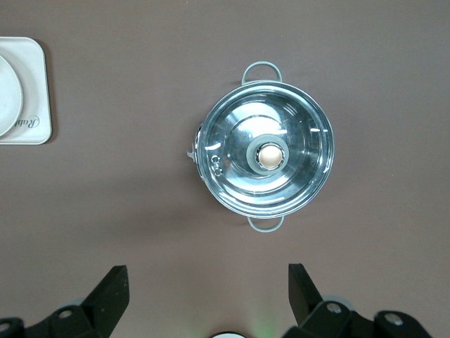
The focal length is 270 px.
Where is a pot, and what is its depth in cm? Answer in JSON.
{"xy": [263, 151], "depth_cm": 43.0}
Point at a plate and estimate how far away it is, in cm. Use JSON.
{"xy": [11, 96], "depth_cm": 58.0}
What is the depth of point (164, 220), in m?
0.631
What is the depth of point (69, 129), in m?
0.598
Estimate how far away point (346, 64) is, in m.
0.579
